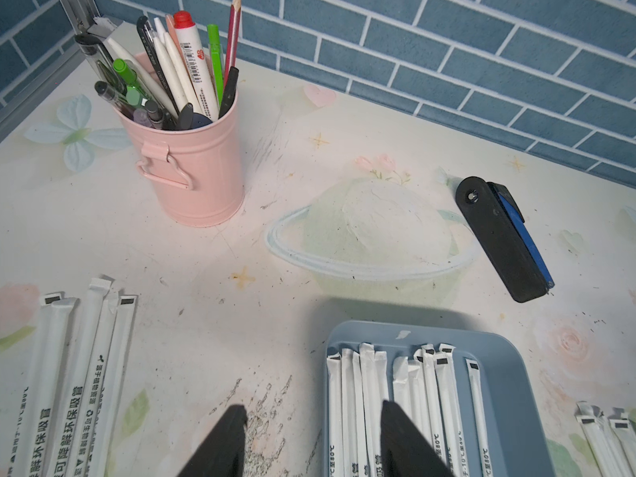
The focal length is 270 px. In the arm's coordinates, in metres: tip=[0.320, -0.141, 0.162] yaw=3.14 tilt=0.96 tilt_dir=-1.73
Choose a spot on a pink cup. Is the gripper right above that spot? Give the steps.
Pink cup: at (195, 163)
Where the gripper would land: (273, 404)
Error right in the picture ≈ -0.080 m
Error up in the picture ≈ 0.162 m
Picture right, in the arm's axes = (cos(yaw), sin(yaw)) = (cos(3.14), sin(3.14)) = (-1.000, 0.002)
Picture up, in the arm's axes = (-sin(yaw), cos(yaw)) = (-0.002, -1.000)
Move = error right * picture right + error up * picture up = -0.080 * (-1.000, 0.002) + 0.162 * (-0.002, -1.000) = (0.080, -0.162) m
Goal = tip + move = (0.320, -0.141) + (0.080, -0.162) = (0.400, -0.303) m
Distance to move = sqrt(0.080^2 + (-0.162)^2) = 0.181 m
Lined up (within 0.02 m)? 0.181 >= 0.02, so no
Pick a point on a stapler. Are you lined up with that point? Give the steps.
Stapler: at (505, 242)
Where the gripper would land: (273, 404)
Error right in the picture ≈ 0.267 m
Error up in the picture ≈ 0.159 m
Picture right, in the arm's axes = (cos(yaw), sin(yaw)) = (cos(3.14), sin(3.14)) = (-1.000, 0.002)
Picture up, in the arm's axes = (-sin(yaw), cos(yaw)) = (-0.002, -1.000)
Move = error right * picture right + error up * picture up = 0.267 * (-1.000, 0.002) + 0.159 * (-0.002, -1.000) = (-0.267, -0.158) m
Goal = tip + move = (0.320, -0.141) + (-0.267, -0.158) = (0.053, -0.299) m
Distance to move = sqrt((-0.267)^2 + (-0.158)^2) = 0.310 m
Lined up (within 0.02 m)? 0.310 >= 0.02, so no
